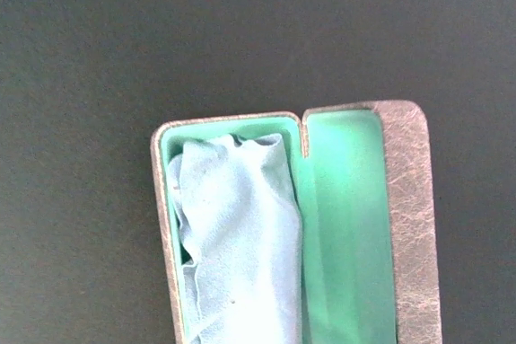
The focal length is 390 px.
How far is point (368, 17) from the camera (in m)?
0.211
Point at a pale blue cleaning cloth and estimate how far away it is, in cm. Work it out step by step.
Position in the image: (233, 198)
Edges: (184, 264), (299, 251)
Size in the image = √((299 - 184)² + (264 - 251)²) = 116 px
Actual size ≈ 5.1 cm
Distance = focal length · actual size / size in the image = 390 · 5.1 / 116 = 17.1 cm
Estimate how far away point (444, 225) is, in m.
0.243
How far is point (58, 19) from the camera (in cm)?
14.8
